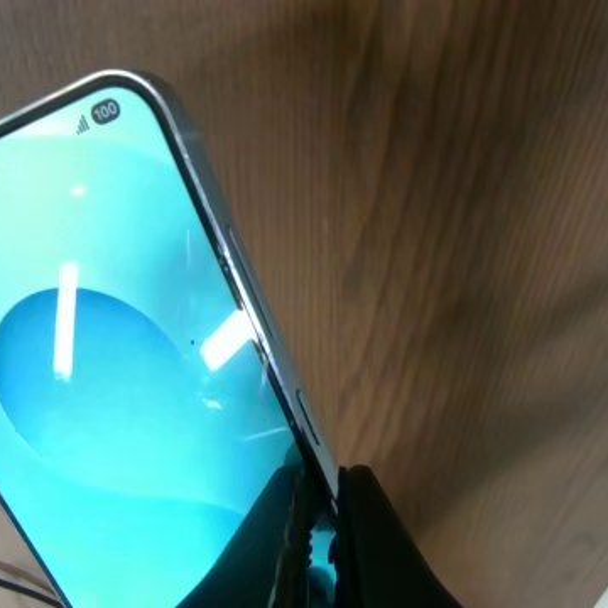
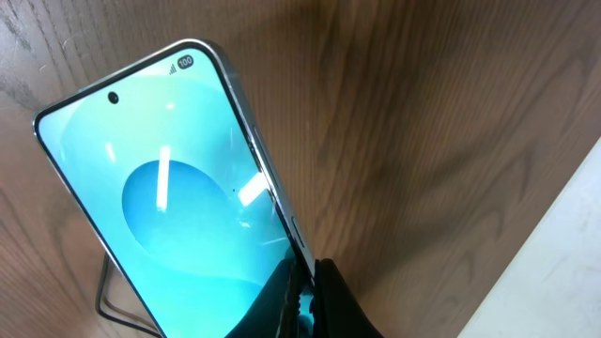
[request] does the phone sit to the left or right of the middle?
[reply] Left
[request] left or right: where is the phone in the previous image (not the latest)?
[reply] Left
